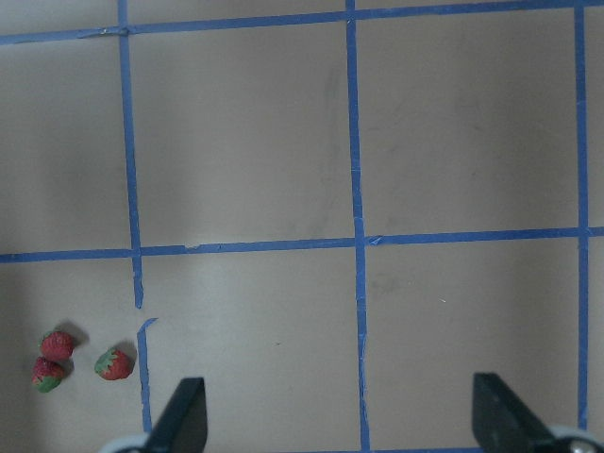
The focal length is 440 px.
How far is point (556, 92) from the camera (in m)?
0.46
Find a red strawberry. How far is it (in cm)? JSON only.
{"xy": [47, 377], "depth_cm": 46.5}
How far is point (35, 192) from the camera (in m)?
0.48
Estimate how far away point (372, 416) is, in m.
0.48
